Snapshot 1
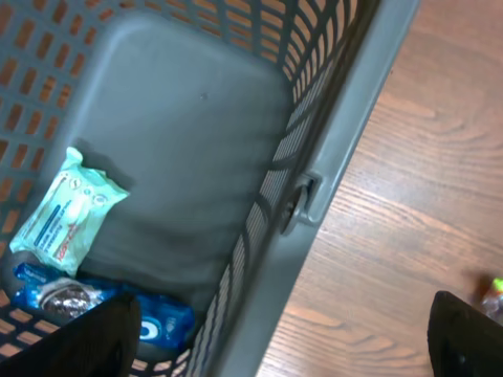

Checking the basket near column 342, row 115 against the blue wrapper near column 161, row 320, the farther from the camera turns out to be the blue wrapper.
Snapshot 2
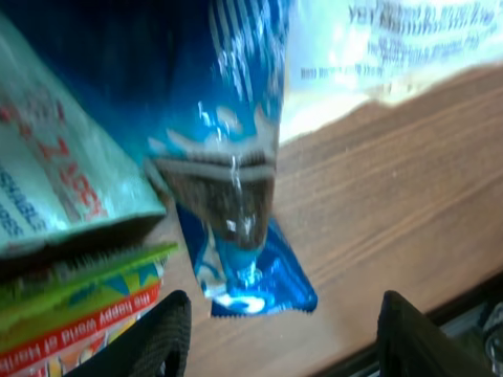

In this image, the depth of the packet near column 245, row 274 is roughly 139 mm.
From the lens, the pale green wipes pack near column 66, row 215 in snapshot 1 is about 365 mm away.
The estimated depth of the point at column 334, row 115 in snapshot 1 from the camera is 131 mm.
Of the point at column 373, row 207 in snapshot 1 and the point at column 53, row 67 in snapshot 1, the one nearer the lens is the point at column 53, row 67 in snapshot 1.
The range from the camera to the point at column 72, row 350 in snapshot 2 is 121 mm.
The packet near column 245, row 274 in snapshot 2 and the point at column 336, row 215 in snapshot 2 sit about 79 mm from each other.
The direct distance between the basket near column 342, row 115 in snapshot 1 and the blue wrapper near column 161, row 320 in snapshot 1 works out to 311 mm.
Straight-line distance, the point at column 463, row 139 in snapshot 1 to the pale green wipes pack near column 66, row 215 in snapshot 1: 463 mm.
